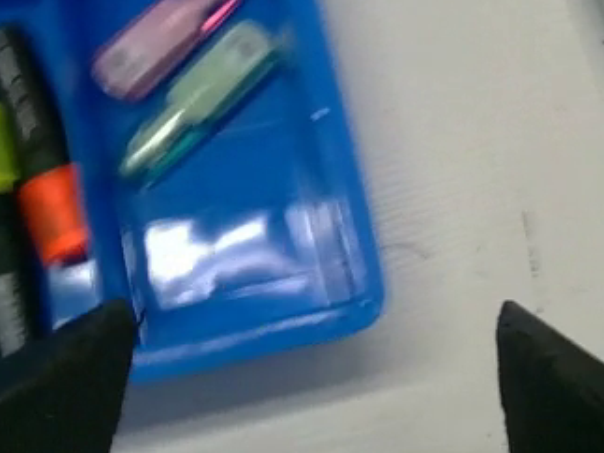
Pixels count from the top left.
Depth check: which is nearer the camera, point column 107, row 446 or point column 567, row 47?
Answer:
point column 107, row 446
What's the distance to point column 419, row 360 from the camera position, in cm? No need to be exact. Just the number.
Answer:
30
Please compute the straight-line distance between point column 129, row 141 and point column 419, row 360. I need it in cm. No need to be exact. Just the number.
Answer:
15
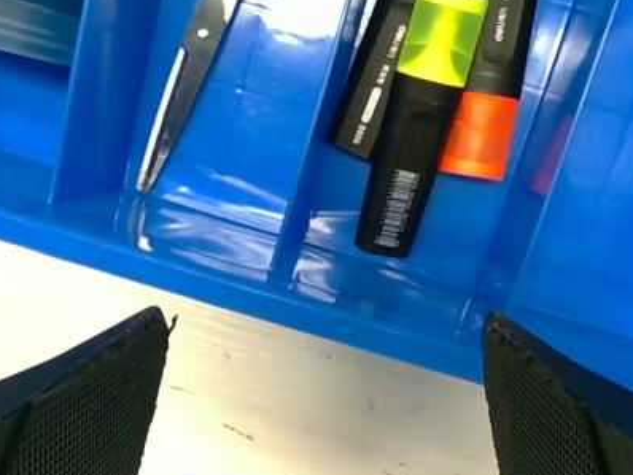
Depth check: which is nearer the camera, point column 565, row 91 or point column 104, row 299?
Answer:
point column 565, row 91
What's the distance to point column 497, row 40 from the camera position, in cm? No need to be exact. Just the number.
Answer:
23
Please compute the straight-line distance between point column 104, row 299 and point column 115, row 378. I need it in cm. No need to be exact. Just the number.
Answer:
19
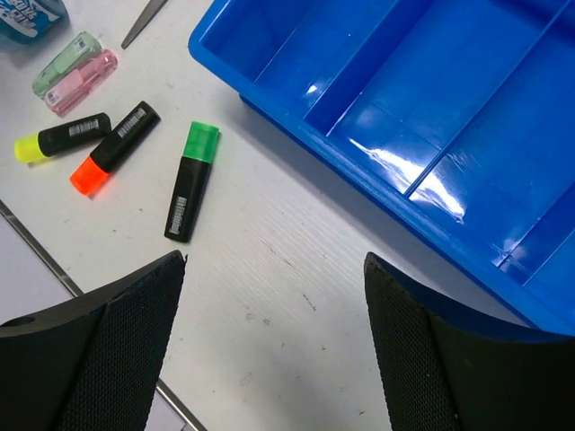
Depth check: which is nearer the camera, point column 500, row 137 or point column 163, row 248?
Answer:
point column 500, row 137
What's the distance to point column 495, row 225 from the camera position, in cm? No need to be exact. Just the number.
Answer:
25
Please compute the straight-line distance between point column 268, row 334 and point column 250, row 220. I need it in cm. No need to be exact. Just the number.
Answer:
10
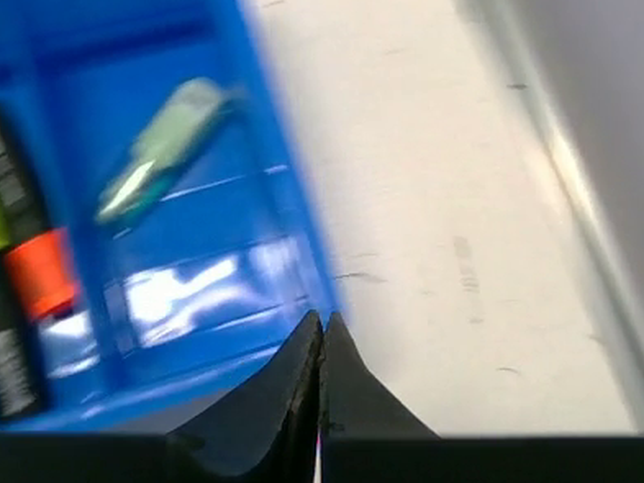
What's the distance to point column 600, row 156 from the camera position, in cm? No need to be exact. Just the number.
Answer:
36
Please compute the straight-line distance between point column 269, row 318 and point column 136, row 23. I need it in cm. No need to be exact. Just the number.
Answer:
16
